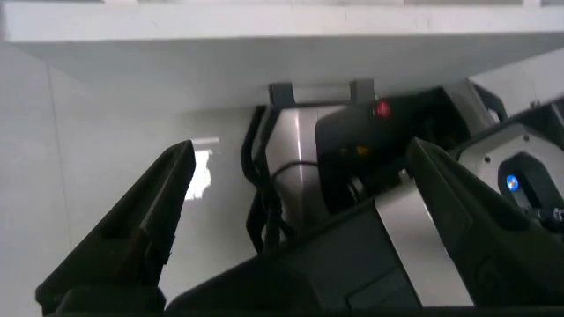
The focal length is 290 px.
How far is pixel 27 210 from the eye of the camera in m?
0.65

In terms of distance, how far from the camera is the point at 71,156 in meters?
0.66

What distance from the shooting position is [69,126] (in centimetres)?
67.0

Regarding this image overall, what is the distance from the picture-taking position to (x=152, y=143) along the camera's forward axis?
0.70m

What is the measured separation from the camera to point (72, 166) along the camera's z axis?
2.148 ft

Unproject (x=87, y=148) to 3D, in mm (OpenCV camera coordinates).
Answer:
(-454, -38, 665)

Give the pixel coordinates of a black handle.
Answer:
(282, 95)

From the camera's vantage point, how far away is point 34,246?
2.191ft

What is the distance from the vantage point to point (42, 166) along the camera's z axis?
65.5 centimetres

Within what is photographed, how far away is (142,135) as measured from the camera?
27.64 inches
